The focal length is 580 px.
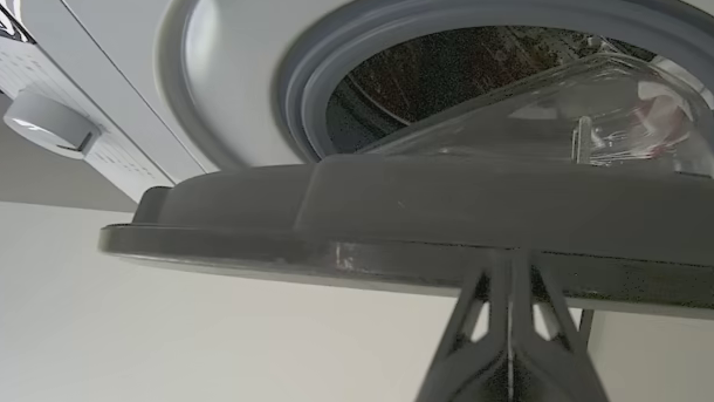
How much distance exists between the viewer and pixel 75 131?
43.2 centimetres

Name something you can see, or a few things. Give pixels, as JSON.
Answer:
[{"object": "door", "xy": [542, 231]}]

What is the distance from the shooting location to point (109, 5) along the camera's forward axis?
1.013 ft

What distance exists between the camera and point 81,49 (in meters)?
0.354

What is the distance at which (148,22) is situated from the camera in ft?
1.035

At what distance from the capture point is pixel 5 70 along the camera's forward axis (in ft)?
1.333

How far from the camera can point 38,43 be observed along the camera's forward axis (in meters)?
0.360

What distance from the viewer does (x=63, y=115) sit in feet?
1.409

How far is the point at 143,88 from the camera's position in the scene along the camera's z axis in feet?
1.238
